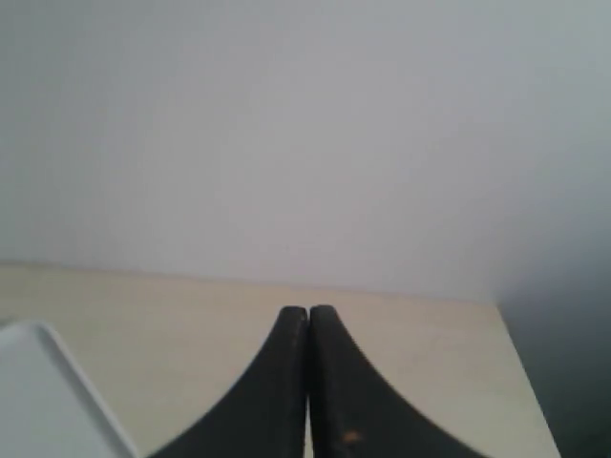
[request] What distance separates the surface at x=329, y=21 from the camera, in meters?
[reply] 0.403 m
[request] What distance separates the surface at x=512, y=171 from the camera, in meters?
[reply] 0.514 m
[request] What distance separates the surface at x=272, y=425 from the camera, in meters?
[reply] 0.068 m
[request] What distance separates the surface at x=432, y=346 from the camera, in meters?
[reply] 0.617 m
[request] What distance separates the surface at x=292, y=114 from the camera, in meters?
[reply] 0.454 m
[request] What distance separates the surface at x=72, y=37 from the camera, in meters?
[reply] 0.400 m
